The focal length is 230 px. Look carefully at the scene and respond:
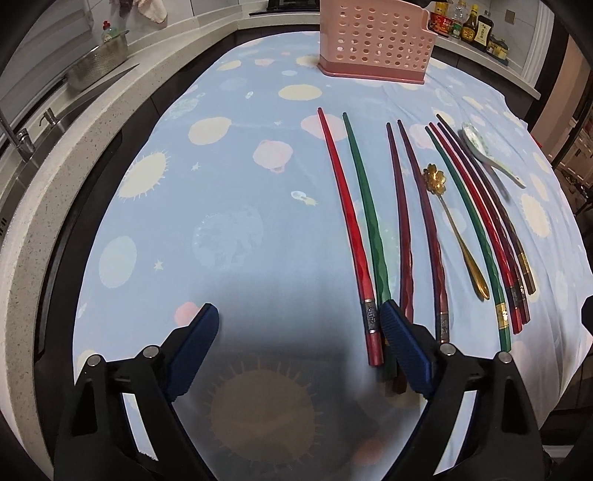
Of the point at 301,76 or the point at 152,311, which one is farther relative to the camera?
the point at 301,76

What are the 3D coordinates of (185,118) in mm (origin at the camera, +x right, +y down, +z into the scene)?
(-136, -149, 227)

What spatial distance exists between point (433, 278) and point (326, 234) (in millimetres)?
80

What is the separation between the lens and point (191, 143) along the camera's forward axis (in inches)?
7.95

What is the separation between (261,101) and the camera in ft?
0.761

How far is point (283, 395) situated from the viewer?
104mm

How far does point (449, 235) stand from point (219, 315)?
0.170 meters

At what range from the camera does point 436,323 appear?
118mm

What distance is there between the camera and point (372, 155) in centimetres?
18.3

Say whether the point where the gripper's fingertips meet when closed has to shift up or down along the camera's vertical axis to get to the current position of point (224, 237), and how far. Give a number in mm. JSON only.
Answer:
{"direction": "up", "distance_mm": 36}

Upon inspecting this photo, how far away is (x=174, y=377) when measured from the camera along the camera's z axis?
2.47 inches

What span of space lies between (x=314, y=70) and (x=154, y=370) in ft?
1.269

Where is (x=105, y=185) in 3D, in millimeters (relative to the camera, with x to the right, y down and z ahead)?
(-231, -67, 197)

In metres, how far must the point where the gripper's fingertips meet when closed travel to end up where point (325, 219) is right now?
0.058

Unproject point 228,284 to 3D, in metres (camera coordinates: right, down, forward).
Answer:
(-0.042, 0.027, 0.135)

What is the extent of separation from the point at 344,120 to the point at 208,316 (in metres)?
0.214

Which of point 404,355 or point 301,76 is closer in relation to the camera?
point 404,355

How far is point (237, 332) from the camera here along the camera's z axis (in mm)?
122

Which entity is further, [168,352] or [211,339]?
[211,339]

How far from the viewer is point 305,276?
0.136 metres

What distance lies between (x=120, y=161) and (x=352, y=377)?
0.333 meters

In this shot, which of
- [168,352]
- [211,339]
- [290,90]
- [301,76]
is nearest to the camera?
[168,352]

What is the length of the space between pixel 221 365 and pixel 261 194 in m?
0.120

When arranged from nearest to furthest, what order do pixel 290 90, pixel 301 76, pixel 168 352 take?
1. pixel 168 352
2. pixel 290 90
3. pixel 301 76

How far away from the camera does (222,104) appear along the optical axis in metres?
0.234

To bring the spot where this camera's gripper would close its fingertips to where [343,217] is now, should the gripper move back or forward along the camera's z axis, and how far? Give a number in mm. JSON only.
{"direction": "forward", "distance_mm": 24}

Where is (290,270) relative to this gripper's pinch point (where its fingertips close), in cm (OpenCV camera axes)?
(-0.4, -1.6, 0.8)
